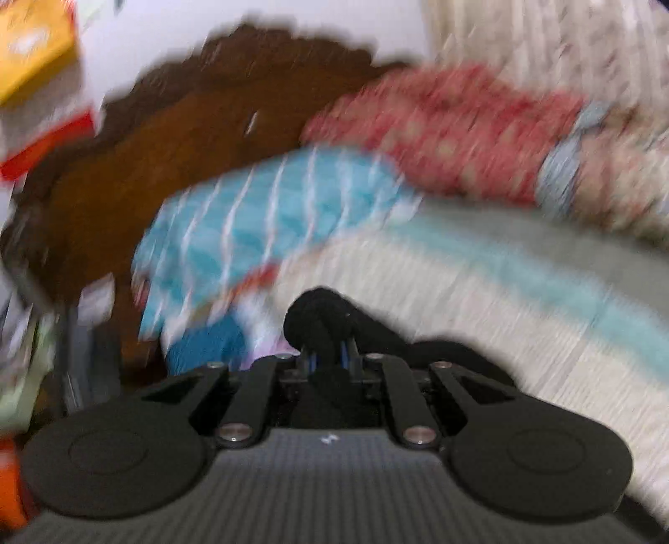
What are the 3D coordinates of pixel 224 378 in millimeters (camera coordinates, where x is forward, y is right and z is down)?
(82, -29, 31)

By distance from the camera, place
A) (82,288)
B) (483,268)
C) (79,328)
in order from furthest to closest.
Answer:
(82,288)
(483,268)
(79,328)

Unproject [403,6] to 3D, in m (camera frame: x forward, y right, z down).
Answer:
(1.001, 0.345, -1.172)

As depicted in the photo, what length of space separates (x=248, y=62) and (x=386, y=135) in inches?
19.36

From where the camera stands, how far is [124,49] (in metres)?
0.625

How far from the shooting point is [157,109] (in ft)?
2.359

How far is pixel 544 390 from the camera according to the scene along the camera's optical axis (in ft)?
0.782

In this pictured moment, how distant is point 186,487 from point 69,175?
0.949m

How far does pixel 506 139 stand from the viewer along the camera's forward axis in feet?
2.109

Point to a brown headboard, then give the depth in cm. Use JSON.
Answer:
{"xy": [167, 138], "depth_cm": 76.0}

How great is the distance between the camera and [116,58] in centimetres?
62.4

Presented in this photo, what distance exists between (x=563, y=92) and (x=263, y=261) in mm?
1186

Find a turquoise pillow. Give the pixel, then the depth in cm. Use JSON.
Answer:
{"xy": [259, 209], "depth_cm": 63.2}

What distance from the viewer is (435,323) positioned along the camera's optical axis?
0.366 metres

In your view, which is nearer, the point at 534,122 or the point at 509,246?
the point at 509,246

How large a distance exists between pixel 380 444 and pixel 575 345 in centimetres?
35.3

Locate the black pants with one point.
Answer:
[322, 312]

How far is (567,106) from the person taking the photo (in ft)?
1.884

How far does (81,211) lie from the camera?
67.0cm

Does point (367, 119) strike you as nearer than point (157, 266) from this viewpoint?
No
